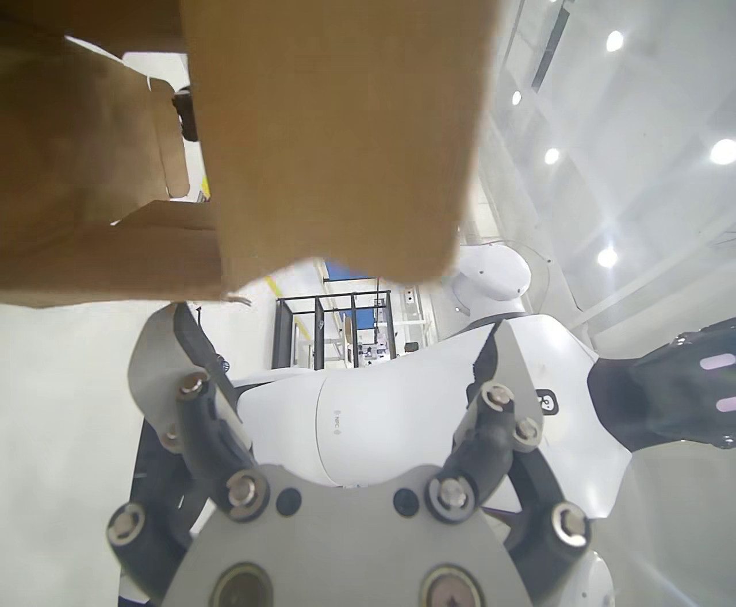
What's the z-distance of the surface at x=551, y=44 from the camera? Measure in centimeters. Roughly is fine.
About 345 centimeters from the camera.
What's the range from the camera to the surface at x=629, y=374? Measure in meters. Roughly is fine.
About 0.36 meters.
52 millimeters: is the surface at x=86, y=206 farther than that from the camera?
yep
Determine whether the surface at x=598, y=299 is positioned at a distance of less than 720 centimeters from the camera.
yep
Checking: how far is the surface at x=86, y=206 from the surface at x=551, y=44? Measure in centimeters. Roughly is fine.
About 572 centimeters.
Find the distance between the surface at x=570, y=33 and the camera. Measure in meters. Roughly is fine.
3.19 meters, roughly.
